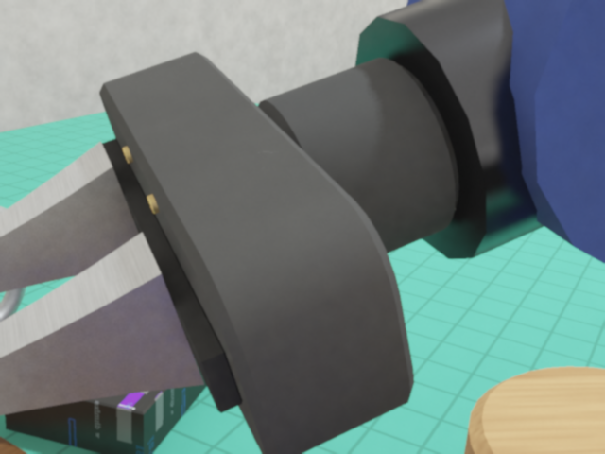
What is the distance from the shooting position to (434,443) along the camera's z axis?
1.245 feet

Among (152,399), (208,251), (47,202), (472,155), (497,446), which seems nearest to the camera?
(497,446)

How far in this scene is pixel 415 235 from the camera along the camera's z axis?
8.89 inches

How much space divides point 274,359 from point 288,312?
0.01 metres

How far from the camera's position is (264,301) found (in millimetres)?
153

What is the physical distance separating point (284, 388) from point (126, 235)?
0.331 feet

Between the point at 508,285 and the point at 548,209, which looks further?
the point at 508,285

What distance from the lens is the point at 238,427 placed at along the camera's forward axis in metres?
0.38

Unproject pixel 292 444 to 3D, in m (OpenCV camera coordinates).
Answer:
(-0.002, 0.048, 0.169)

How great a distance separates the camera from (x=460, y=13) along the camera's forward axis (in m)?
0.21

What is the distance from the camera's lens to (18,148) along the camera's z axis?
2.804 feet

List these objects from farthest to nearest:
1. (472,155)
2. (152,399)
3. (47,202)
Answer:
(152,399), (47,202), (472,155)

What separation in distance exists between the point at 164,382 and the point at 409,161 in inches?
3.46

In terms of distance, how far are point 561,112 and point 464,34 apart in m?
0.04

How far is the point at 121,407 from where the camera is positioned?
34.2 centimetres

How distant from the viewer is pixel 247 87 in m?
3.30

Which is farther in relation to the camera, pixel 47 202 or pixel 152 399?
pixel 152 399

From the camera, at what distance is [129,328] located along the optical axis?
18.2cm

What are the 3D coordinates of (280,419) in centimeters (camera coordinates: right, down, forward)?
(-0.5, 4.1, 16.3)

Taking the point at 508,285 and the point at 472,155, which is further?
the point at 508,285

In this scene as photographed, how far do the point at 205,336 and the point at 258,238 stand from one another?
0.03m

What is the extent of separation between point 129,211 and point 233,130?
52mm

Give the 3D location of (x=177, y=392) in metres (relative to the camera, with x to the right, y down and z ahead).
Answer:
(-0.061, 0.081, 0.374)
